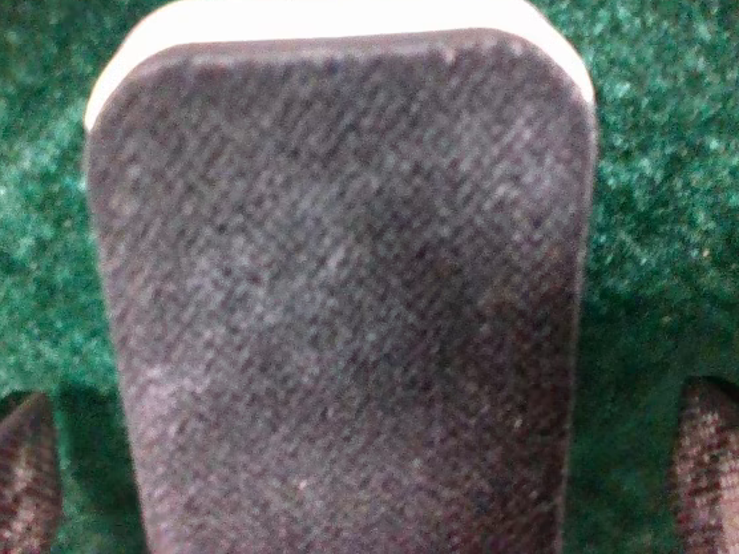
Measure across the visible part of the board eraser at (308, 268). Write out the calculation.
Physical size ≈ 5.2 cm
Edge pixels: (100, 268), (582, 268)
Apparent size = 582 − 100 = 482 px
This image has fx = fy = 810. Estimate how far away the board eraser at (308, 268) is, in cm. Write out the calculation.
Depth = focal length × physical size / apparent size = 810 × 5.2 / 482 = 8.7 cm
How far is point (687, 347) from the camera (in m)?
0.128
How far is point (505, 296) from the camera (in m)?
0.089
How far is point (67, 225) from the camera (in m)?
0.119
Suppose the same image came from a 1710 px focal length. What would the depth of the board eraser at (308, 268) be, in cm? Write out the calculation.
Depth = focal length × physical size / apparent size = 1710 × 5.2 / 482 = 18.4 cm
